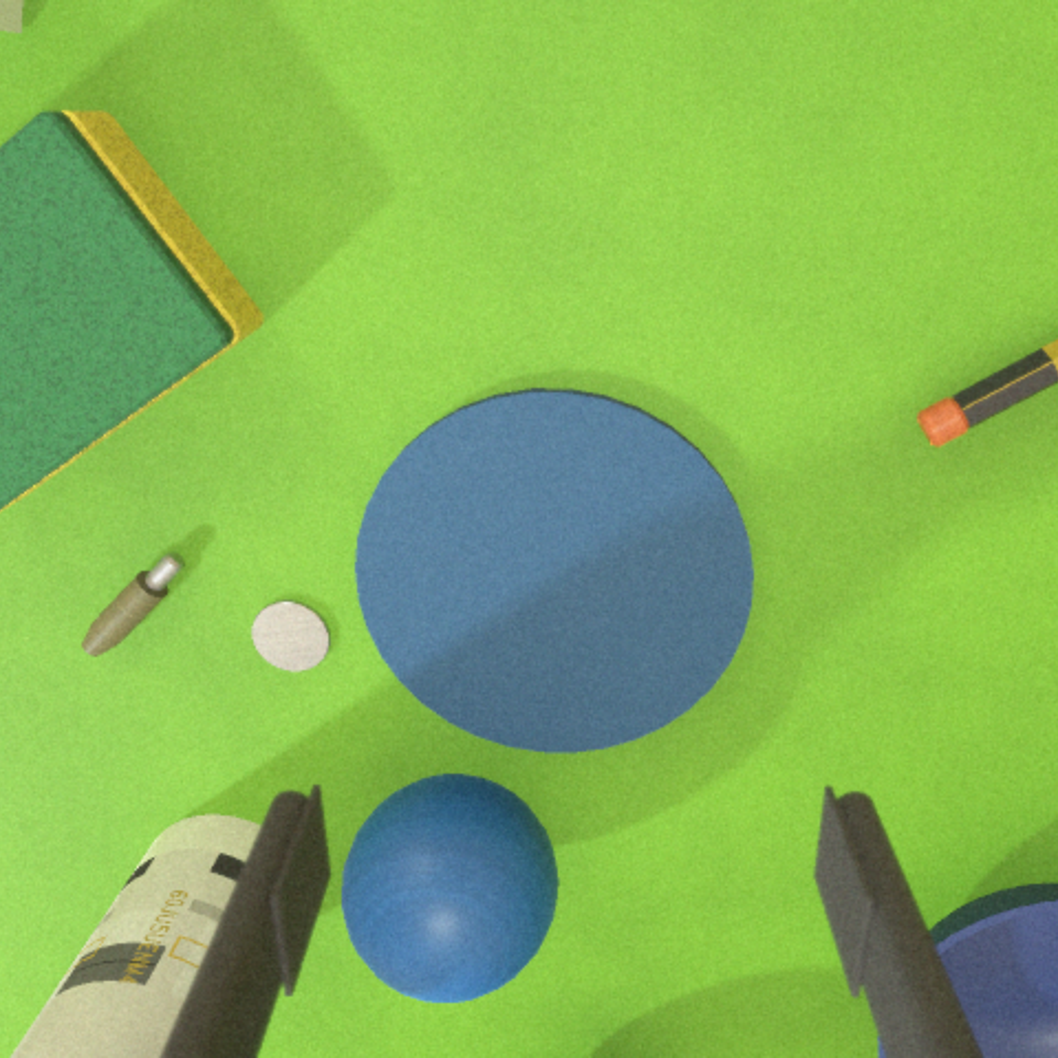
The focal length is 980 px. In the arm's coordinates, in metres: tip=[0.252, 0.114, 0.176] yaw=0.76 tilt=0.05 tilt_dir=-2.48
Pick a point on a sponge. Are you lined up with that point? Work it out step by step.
Sponge: at (38, 314)
Spot straight below the gripper: (602, 478)
Gap right in the image ≈ -0.121 m
Gap up in the image ≈ 0.041 m
Image right, in the arm's axes = (cos(yaw), sin(yaw)) = (cos(0.76), sin(0.76)) = (0.725, 0.689)
Image up, in the arm's axes = (-sin(yaw), cos(yaw)) = (-0.689, 0.725)
Move = gap right × image right + gap up × image up = -0.121 × (0.725, 0.689) + 0.041 × (-0.689, 0.725) = (-0.116, -0.054) m
Goal = tip + move = (0.252, 0.114) + (-0.116, -0.054) = (0.136, 0.060) m
Length of the move = √((-0.116)² + (-0.054)²) = 0.128 m
Lined up (within 0.02 m)? 0.128 ≥ 0.02, so no
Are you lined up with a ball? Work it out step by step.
Ball: at (450, 889)
Spot straight below the gripper: (602, 478)
Gap right in the image ≈ -0.034 m
Gap up in the image ≈ -0.088 m
Image right, in the arm's axes = (cos(yaw), sin(yaw)) = (cos(0.76), sin(0.76)) = (0.725, 0.689)
Image up, in the arm's axes = (-sin(yaw), cos(yaw)) = (-0.689, 0.725)
Move = gap right × image right + gap up × image up = -0.034 × (0.725, 0.689) + (-0.088) × (-0.689, 0.725) = (0.036, -0.087) m
Goal = tip + move = (0.252, 0.114) + (0.036, -0.087) = (0.288, 0.027) m
Length of the move = √(0.036² + (-0.087)²) = 0.094 m
Lined up (within 0.02 m)? 0.094 ≥ 0.02, so no
